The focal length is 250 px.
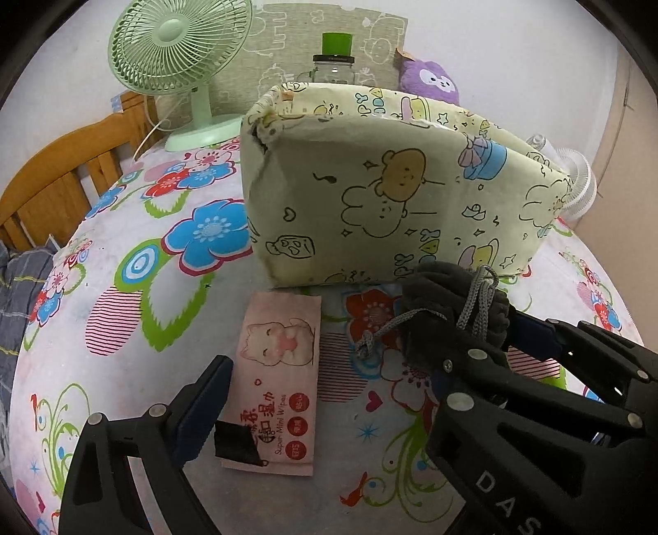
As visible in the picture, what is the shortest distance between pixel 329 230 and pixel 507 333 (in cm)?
10.6

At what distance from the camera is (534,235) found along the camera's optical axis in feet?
0.42

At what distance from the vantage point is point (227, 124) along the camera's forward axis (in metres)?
0.33

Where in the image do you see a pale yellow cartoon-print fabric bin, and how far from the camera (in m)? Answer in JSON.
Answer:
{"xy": [394, 193], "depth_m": 0.097}

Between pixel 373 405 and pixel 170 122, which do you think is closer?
pixel 373 405

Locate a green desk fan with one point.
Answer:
(180, 54)

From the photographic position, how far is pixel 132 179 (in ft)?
0.85

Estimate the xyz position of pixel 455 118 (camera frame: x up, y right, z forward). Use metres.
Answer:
(0.173, 0.127, 0.194)

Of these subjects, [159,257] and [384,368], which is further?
[159,257]

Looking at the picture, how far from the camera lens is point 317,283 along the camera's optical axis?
0.471 feet

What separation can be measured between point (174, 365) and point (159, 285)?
2.50 inches

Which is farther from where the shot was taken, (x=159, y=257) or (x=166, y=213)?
(x=166, y=213)

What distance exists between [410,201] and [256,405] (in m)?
0.11

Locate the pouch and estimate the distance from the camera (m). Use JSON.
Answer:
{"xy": [447, 301], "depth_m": 0.106}

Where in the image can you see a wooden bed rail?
(61,173)

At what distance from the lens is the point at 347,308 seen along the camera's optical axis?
0.14m

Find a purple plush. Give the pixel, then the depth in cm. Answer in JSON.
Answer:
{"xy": [430, 80], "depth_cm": 36.1}

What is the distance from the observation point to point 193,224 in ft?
0.61

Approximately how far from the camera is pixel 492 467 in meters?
0.03

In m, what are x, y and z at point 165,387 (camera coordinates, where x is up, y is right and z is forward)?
(-0.052, -0.087, 0.104)

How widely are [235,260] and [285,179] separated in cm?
9.4

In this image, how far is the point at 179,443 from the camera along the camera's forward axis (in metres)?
0.06
